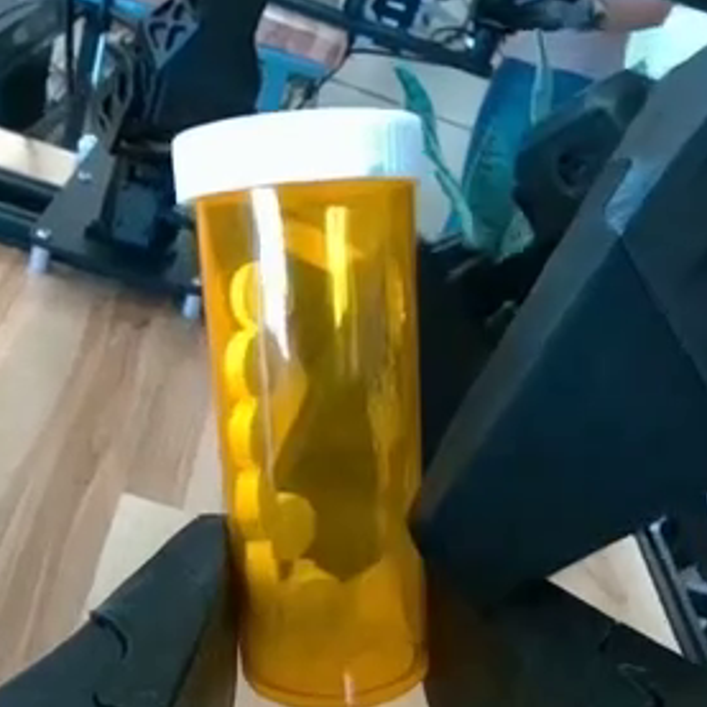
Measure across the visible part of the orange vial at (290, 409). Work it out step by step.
Physical size ~ 2.2 cm
Edge pixels: (218, 410), (417, 408)
Apparent size = sqrt((417 - 218)**2 + (410 - 408)**2) = 199 px
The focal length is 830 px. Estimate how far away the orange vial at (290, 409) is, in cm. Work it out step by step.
Distance = focal length * physical size / apparent size = 830 * 2.2 / 199 = 9.2 cm
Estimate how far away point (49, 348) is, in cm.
50.4
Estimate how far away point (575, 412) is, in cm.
8.8
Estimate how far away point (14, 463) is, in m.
0.420
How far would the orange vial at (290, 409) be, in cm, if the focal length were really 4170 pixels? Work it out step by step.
Distance = focal length * physical size / apparent size = 4170 * 2.2 / 199 = 46.1 cm
